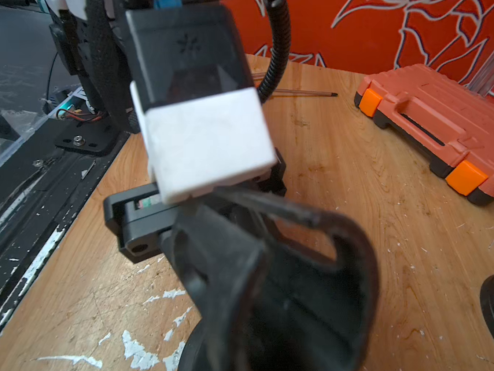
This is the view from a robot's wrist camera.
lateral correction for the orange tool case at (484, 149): right
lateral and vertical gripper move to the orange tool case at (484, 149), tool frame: right: 0.323m / down: 0.043m
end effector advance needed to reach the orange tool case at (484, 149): 0.271m
